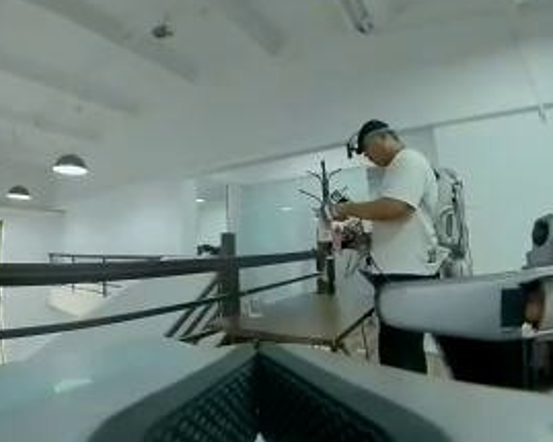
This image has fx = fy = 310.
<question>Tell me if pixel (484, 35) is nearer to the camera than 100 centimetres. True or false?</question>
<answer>false</answer>
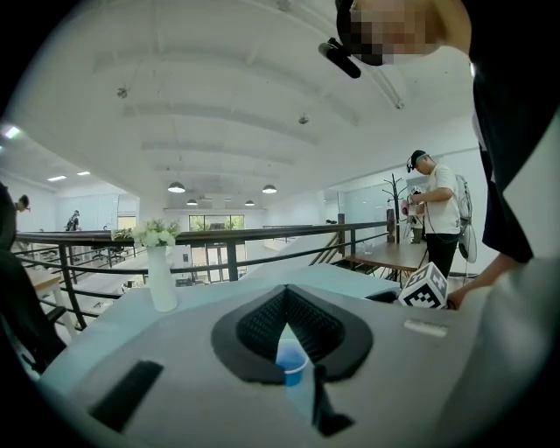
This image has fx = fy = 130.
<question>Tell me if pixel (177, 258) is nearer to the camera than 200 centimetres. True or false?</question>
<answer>false</answer>
